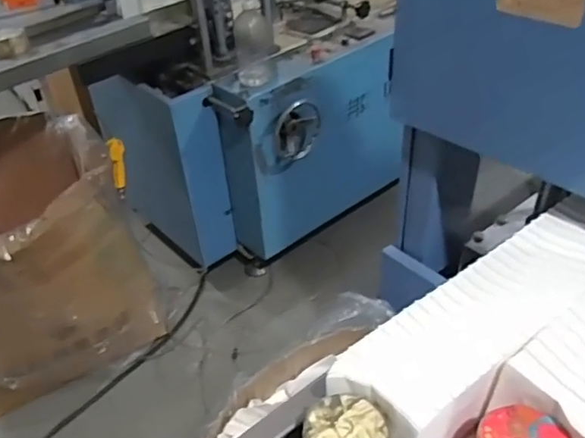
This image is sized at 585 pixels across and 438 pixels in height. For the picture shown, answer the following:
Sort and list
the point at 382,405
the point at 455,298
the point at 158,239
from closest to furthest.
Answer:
the point at 382,405
the point at 455,298
the point at 158,239

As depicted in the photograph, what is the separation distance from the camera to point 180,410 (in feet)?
5.51

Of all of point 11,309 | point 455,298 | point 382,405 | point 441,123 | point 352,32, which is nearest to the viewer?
point 382,405

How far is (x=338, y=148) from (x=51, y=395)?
1230 millimetres

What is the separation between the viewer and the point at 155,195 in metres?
2.21

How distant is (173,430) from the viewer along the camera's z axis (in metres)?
1.61

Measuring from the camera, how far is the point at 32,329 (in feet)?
4.88

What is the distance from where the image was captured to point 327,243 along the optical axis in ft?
7.21

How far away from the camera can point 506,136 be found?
839 millimetres

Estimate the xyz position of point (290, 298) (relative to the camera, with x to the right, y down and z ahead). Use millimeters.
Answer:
(-9, 292, 2065)

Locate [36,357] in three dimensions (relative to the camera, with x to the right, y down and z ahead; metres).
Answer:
(-0.713, 0.385, 1.536)

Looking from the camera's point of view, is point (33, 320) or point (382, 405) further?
point (33, 320)

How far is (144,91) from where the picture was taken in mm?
1762

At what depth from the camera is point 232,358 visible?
1.84 m

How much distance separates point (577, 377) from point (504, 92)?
0.41 metres

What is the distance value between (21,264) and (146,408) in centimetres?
60.1

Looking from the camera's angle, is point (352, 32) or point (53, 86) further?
point (53, 86)

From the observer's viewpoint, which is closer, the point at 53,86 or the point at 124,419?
the point at 124,419

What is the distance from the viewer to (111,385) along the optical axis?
1.76 m

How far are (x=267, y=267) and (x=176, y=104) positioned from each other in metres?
0.75

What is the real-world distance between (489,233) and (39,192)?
1468 millimetres

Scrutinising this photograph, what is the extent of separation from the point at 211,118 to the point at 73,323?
728mm

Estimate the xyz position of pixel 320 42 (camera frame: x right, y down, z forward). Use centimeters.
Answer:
(8.6, -55.6, 186.9)
